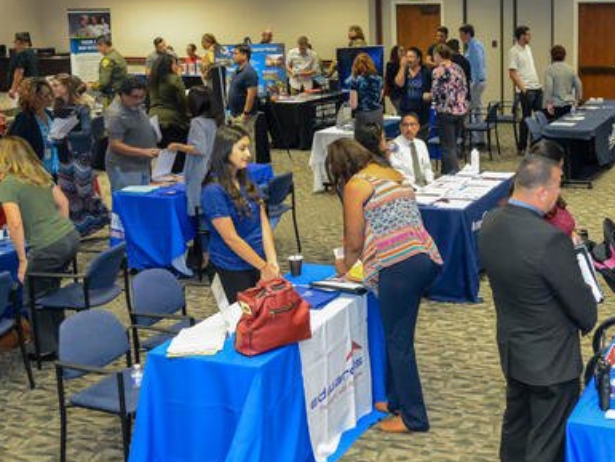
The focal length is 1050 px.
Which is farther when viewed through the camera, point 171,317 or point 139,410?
point 171,317

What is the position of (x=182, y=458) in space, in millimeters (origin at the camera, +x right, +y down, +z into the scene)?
(-543, 990, 4618)

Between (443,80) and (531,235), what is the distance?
7.89 meters

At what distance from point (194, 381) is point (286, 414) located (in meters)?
0.44

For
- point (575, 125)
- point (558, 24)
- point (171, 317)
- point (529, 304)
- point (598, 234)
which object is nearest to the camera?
point (529, 304)

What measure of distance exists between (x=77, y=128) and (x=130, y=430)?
16.2 feet

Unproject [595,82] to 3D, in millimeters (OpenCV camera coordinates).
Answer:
(4543, -2348, 16482)

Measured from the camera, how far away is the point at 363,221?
4.94 metres

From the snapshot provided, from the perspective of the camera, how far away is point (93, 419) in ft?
18.7

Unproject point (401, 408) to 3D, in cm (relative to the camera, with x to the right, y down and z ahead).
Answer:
(48, 89, 529)

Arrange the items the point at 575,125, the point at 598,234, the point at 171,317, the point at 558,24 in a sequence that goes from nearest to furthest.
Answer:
the point at 171,317
the point at 598,234
the point at 575,125
the point at 558,24

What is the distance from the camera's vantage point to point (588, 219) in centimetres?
972

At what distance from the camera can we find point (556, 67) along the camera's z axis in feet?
40.6

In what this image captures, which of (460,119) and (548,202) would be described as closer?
(548,202)

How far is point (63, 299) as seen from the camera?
20.7 ft

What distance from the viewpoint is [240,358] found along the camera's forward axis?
14.4 feet

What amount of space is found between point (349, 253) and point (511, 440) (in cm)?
130

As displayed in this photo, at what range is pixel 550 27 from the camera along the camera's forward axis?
649 inches

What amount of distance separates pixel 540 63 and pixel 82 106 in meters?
9.37

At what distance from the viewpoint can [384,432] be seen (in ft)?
17.5

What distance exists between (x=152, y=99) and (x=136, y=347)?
4570 mm

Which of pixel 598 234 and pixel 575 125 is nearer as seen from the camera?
pixel 598 234

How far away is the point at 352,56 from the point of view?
14.9m
